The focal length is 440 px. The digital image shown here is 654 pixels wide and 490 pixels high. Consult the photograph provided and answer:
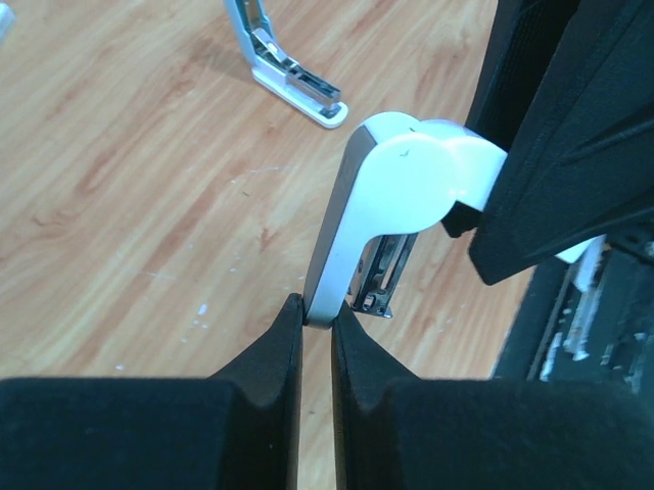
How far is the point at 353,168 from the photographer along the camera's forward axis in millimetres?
109

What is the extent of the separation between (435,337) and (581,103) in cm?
26.1

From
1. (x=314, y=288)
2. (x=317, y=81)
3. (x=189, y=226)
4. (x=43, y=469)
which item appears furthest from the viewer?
(x=317, y=81)

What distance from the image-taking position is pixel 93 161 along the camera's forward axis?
381 millimetres

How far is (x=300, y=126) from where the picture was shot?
0.41 meters

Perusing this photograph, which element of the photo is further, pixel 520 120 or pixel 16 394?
pixel 520 120

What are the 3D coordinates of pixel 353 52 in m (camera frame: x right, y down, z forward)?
(0.027, -0.199, 0.457)

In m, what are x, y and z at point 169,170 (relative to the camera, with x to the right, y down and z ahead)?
(-0.138, -0.064, 0.383)

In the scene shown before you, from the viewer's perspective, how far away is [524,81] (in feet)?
0.40

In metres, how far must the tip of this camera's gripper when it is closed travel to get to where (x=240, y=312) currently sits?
0.20

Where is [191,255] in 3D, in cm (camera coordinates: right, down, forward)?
(-10.8, 0.9, 35.1)

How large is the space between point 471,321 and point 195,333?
0.21m

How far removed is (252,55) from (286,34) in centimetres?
7.9

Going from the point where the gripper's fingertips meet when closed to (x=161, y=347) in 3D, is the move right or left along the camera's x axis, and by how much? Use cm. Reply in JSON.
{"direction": "left", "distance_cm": 11.8}

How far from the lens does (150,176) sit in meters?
0.38

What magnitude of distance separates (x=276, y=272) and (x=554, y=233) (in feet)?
0.84

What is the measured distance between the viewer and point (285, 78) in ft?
1.33

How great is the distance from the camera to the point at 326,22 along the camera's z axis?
474 millimetres

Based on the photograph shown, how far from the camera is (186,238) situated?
1.172ft

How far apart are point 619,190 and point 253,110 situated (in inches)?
14.06

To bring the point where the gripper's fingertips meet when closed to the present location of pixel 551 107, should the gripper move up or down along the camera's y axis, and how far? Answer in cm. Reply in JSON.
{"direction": "up", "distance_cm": 5.1}

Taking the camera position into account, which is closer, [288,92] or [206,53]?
[288,92]

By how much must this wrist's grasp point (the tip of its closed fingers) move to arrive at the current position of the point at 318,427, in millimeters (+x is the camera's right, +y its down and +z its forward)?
(-3, 106, 155)

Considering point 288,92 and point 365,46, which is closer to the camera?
point 288,92

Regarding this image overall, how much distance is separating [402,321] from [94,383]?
1.047 feet

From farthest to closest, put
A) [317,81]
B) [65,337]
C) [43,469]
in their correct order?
[317,81] > [65,337] > [43,469]

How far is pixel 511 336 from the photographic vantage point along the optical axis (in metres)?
0.34
